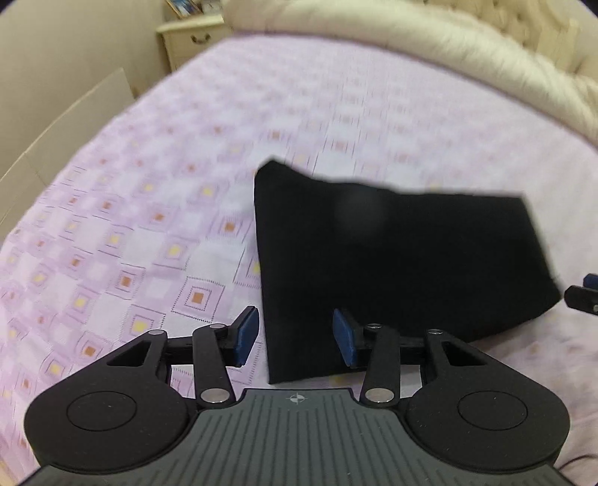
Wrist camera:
The depth of the surface at (508, 73) is forty-seven centimetres.
As far as I can tell, the surface at (162, 354) is seven centimetres from the camera.
The surface at (226, 217) is more remote from the camera than the surface at (432, 396) by eighteen centimetres.
The 3D distance between the surface at (277, 351) and the surface at (432, 396) comes to thirteen centimetres.
The surface at (277, 351) is at a depth of seventeen centimetres.
Straight-line distance, the surface at (232, 151) to the surface at (226, 217): ten centimetres.
In this image, the depth of the surface at (239, 138) is roughly thirty centimetres.
